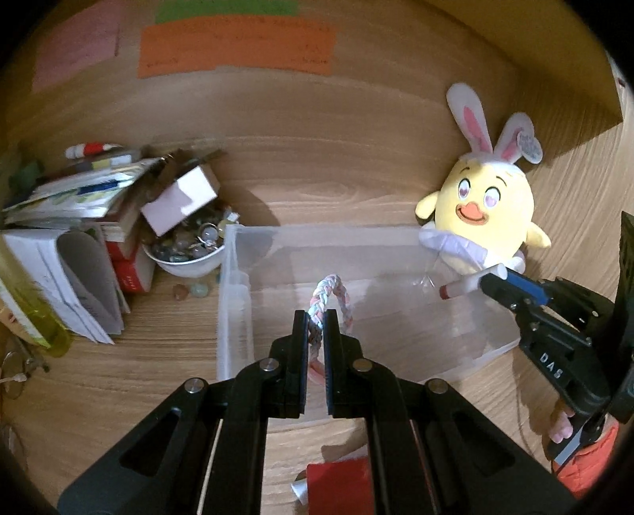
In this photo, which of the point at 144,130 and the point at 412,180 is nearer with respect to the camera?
the point at 144,130

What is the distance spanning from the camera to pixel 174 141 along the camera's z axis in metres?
0.21

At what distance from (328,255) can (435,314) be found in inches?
5.88

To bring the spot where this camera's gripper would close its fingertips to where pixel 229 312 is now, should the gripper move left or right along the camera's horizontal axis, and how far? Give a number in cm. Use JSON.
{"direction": "left", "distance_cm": 5.7}

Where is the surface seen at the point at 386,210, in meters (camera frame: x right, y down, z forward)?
(0.110, -0.071, 0.369)

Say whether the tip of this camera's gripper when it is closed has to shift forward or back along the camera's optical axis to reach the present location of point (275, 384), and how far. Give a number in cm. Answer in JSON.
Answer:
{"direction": "back", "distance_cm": 5.9}

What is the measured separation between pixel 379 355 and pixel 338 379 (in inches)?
6.55

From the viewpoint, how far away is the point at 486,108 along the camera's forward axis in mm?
265

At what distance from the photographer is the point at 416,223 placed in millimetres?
399

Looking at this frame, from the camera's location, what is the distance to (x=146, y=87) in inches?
6.25

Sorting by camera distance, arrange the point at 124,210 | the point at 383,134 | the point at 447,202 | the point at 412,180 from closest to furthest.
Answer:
the point at 124,210 → the point at 383,134 → the point at 447,202 → the point at 412,180

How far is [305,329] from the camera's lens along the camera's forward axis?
10.1cm

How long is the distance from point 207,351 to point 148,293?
0.334ft

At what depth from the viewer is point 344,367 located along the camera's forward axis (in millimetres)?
76

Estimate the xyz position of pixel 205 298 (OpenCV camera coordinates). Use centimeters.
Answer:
(-11.8, 4.4, 23.6)

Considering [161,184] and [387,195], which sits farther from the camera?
[387,195]

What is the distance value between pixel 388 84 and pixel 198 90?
8.54 inches

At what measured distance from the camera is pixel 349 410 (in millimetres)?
63

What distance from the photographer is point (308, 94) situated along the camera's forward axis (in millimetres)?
223

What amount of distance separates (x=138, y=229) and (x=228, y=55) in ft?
0.65

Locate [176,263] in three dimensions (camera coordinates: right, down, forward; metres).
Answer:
(-0.127, 0.007, 0.195)

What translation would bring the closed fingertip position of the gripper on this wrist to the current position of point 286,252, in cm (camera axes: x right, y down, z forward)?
(-2.9, -3.8, 10.4)

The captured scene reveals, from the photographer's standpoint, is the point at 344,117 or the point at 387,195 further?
the point at 387,195

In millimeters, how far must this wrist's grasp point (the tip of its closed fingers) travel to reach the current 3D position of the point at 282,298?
127

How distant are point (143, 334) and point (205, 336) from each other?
0.223 feet

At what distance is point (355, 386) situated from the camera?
7.1 centimetres

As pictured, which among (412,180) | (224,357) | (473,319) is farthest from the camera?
(412,180)
